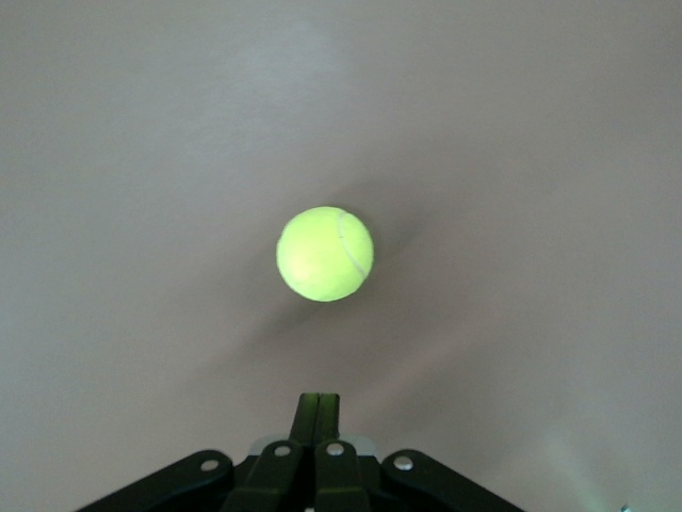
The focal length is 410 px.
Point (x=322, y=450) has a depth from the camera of 11.8 centimetres.
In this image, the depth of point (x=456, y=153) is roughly 31.0 centimetres.
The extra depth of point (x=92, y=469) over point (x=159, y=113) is 6.0 centimetres.
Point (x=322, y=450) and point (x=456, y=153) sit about 25.2 centimetres from each other.
